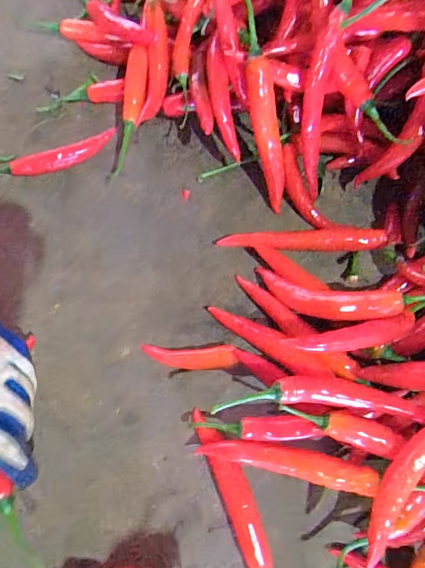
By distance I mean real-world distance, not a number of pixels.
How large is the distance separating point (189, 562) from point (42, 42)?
0.514m

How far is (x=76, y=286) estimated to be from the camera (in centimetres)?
38.5

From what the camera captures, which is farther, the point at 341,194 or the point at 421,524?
the point at 341,194

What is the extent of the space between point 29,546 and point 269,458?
0.199 metres

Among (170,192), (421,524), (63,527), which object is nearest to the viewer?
(421,524)

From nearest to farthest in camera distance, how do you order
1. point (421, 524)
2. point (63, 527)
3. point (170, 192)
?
point (421, 524)
point (63, 527)
point (170, 192)

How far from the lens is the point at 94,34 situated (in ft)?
1.415

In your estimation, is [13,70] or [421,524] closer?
[421,524]

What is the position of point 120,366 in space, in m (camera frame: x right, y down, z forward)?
(-0.079, 0.071, 0.365)

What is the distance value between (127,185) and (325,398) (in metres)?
0.265

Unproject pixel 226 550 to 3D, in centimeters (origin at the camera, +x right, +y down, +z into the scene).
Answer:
(1.1, 20.6, 32.6)

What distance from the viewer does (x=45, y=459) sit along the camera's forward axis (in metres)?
0.341

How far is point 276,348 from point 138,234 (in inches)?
6.59

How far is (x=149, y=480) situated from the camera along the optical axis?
0.342 m

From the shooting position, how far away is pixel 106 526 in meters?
0.333

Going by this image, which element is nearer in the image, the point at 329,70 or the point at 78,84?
the point at 329,70

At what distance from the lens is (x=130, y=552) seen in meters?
0.327

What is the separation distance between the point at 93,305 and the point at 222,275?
0.120 metres

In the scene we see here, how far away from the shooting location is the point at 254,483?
340 mm

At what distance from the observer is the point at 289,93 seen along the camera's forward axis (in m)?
0.370

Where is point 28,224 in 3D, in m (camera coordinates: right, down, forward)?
(-0.175, -0.057, 0.400)

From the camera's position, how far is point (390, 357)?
33.5 centimetres

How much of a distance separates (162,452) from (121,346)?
0.095m
